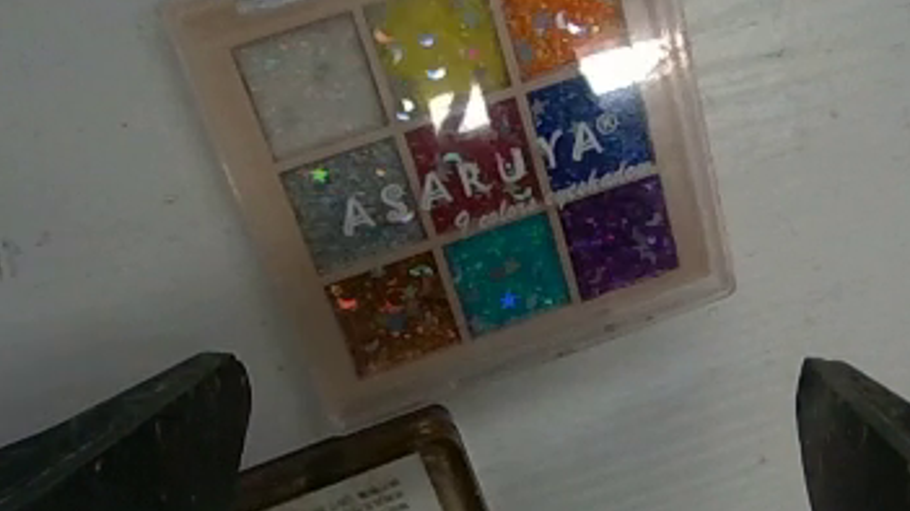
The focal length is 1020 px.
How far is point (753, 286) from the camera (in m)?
0.18
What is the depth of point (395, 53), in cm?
15.0
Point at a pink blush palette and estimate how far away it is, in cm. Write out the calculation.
Pixel: (455, 120)
Opposite edges: (248, 215), (692, 82)
Size in the image = sqrt((692 - 248)^2 + (215 - 82)^2) = 463 px
Real size ≈ 7.2 cm
Distance = focal length * real size / size in the image = 1020 * 7.2 / 463 = 15.9 cm
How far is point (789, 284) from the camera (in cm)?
18.6
